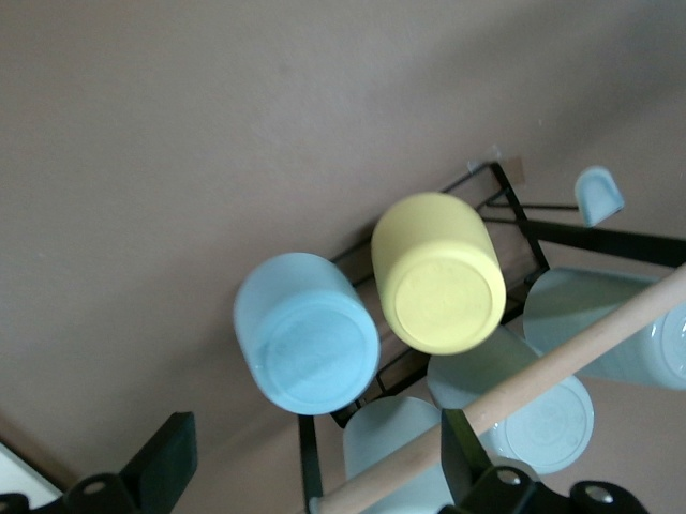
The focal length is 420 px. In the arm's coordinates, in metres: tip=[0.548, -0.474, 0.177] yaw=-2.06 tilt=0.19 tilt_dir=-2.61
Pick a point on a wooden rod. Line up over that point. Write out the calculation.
Wooden rod: pixel (515, 391)
Going straight down, the gripper lands at: (314, 389)
Error right in the picture ≈ 0.088 m
Error up in the picture ≈ -0.002 m
Picture right, in the arm's axes = (cos(yaw), sin(yaw)) = (cos(-2.06), sin(-2.06)) = (-0.470, -0.883)
Picture up, in the arm's axes = (-sin(yaw), cos(yaw)) = (0.883, -0.470)
Move = error right * picture right + error up * picture up = 0.088 * (-0.470, -0.883) + (-0.002) * (0.883, -0.470) = (-0.043, -0.077) m
New position = tip + move = (0.548, -0.474) + (-0.043, -0.077) = (0.505, -0.551) m
Distance to move = sqrt((-0.043)^2 + (-0.077)^2) = 0.088 m
Lined up already (within 0.02 m)? 0.088 >= 0.02, so no
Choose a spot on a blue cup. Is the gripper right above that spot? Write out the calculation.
Blue cup: pixel (306, 334)
Going straight down, the gripper lands at: (314, 389)
Error right in the picture ≈ -0.003 m
Error up in the picture ≈ 0.025 m
Picture right, in the arm's axes = (cos(yaw), sin(yaw)) = (cos(-2.06), sin(-2.06)) = (-0.470, -0.883)
Picture up, in the arm's axes = (-sin(yaw), cos(yaw)) = (0.883, -0.470)
Move = error right * picture right + error up * picture up = -0.003 * (-0.470, -0.883) + 0.025 * (0.883, -0.470) = (0.023, -0.009) m
New position = tip + move = (0.548, -0.474) + (0.023, -0.009) = (0.571, -0.483) m
Distance to move = sqrt(0.023^2 + (-0.009)^2) = 0.025 m
Lined up (within 0.02 m)? 0.025 >= 0.02, so no
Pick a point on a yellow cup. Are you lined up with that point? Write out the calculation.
Yellow cup: pixel (440, 273)
Going straight down, the gripper lands at: (314, 389)
Error right in the picture ≈ 0.060 m
Error up in the picture ≈ 0.050 m
Picture right, in the arm's axes = (cos(yaw), sin(yaw)) = (cos(-2.06), sin(-2.06)) = (-0.470, -0.883)
Picture up, in the arm's axes = (-sin(yaw), cos(yaw)) = (0.883, -0.470)
Move = error right * picture right + error up * picture up = 0.060 * (-0.470, -0.883) + 0.050 * (0.883, -0.470) = (0.016, -0.076) m
New position = tip + move = (0.548, -0.474) + (0.016, -0.076) = (0.564, -0.550) m
Distance to move = sqrt(0.016^2 + (-0.076)^2) = 0.078 m
Lined up (within 0.02 m)? 0.078 >= 0.02, so no
